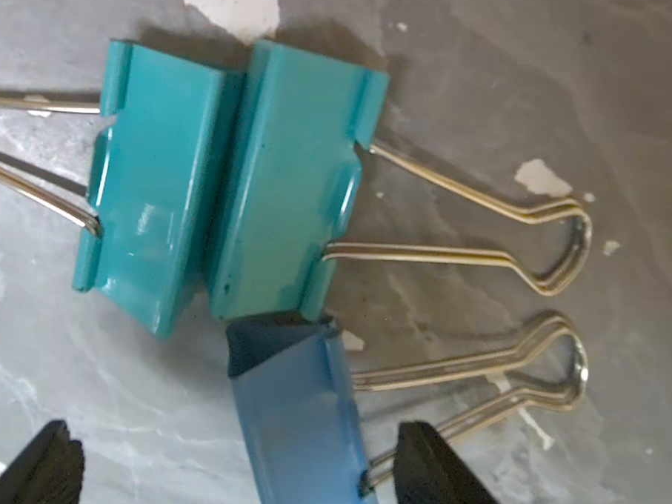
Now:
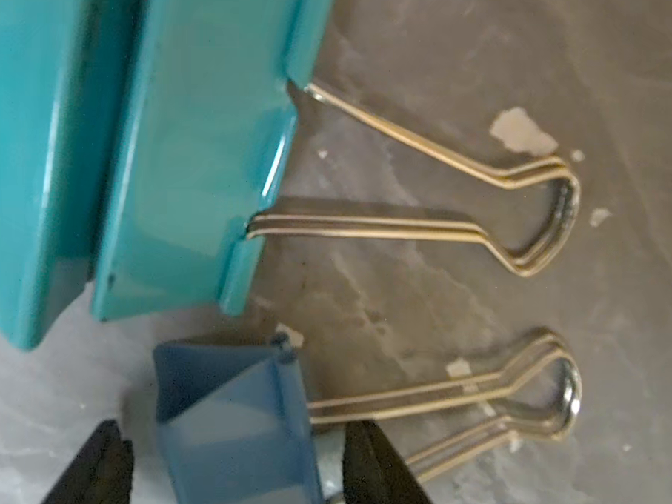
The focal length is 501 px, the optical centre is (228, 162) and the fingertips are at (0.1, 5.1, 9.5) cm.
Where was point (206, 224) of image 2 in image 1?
[292, 249]
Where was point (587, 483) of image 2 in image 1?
[615, 482]
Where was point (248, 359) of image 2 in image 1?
[301, 334]
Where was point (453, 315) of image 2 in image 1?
[488, 326]
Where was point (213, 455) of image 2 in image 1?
[274, 412]
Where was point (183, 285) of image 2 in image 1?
[274, 295]
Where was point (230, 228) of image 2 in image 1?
[309, 252]
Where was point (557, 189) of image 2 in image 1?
[573, 224]
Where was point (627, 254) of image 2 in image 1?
[637, 280]
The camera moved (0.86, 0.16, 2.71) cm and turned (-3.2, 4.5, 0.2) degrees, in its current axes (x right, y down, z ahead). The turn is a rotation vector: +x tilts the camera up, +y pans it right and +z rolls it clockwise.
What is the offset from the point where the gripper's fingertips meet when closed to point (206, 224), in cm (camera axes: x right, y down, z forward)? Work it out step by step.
Same point in image 1: (292, 249)
Lens distortion: small
With the camera's turn undone = (292, 249) rotated by (3.2, -4.5, -0.2) degrees = (252, 220)
Shift in x = 252 - 206 = 46 px
Pixels from centre = 252 - 228 = 24 px
Depth = (focal length * move right - pixels from centre * move ahead) / shift = (501 * 0.86 - 24 * 2.71) / 46 = (430.86 - 65.04) / 46 = 365.82 / 46 = 8.0 cm
Right of the camera = (x - centre x) * depth / focal length = (206 - 228) * 8.0 / 501 = -0.4 cm
Down from the camera = (y - centre y) * depth / focal length = (224 - 162) * 8.0 / 501 = 1.0 cm
From the fingertips = (right, down, depth) - fingertips = (-0.4, 1.0, 8.0) - (0.1, 5.1, 9.5) = (-0.5, -4.1, -1.5) cm
Is that point where the fingertips would close? no
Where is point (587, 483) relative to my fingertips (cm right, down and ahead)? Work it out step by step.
Same point in image 1: (615, 482)
Lens distortion: small
With the camera's turn undone = (615, 482) rotated by (3.2, -4.5, -0.2) degrees = (546, 427)
Shift in y = 427 - 483 = -56 px
Pixels from centre = 427 - 162 = 265 px
Depth = (focal length * move down - pixels from centre * move ahead) / shift = (501 * 0.16 - 265 * 2.71) / (-56) = (80.16 - 718.15) / (-56) = -637.99 / (-56) = 11.4 cm
Right of the camera ≈ 8.2 cm
Down from the camera ≈ 6.8 cm
From the fingertips = (right, down, depth) - fingertips = (8.2, 6.8, 11.4) - (0.1, 5.1, 9.5) = (8.1, 1.7, 1.9) cm
Is that point where the fingertips would close? no
